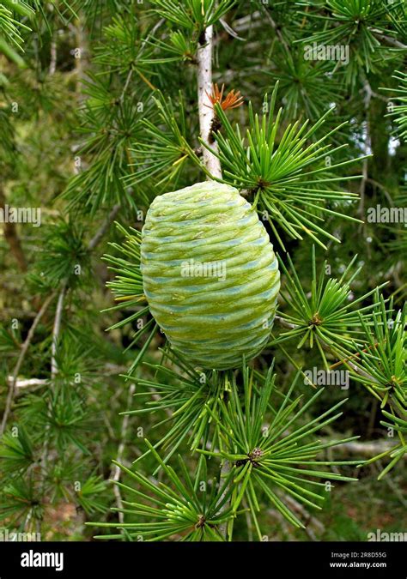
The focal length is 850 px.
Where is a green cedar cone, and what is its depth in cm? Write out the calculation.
Pixel: (209, 274)
Edge pixels: (189, 188), (230, 366)
Span in pixels = sqrt((230 - 189)^2 + (366 - 188)^2) = 183 px
Real span ≈ 9.0 cm
Distance from the camera = focal length * real span / span in pixels = 850 * 9.0 / 183 = 41.8 cm
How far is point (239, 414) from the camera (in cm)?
41.4
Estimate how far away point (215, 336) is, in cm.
41.5
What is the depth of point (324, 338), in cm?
44.6
